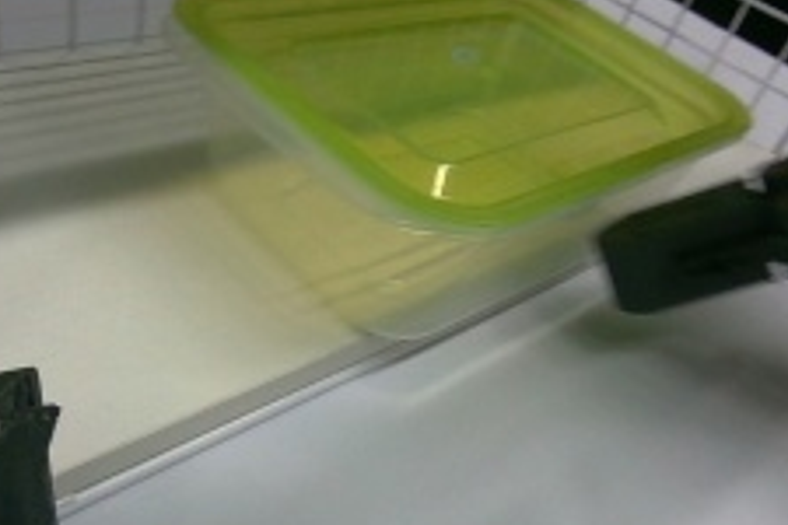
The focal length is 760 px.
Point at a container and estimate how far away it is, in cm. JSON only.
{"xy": [443, 215], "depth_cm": 15.9}
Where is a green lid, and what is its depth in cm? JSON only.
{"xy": [474, 131], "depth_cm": 28.4}
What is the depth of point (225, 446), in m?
0.181
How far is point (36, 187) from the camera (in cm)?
20.5
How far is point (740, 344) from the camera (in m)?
0.261
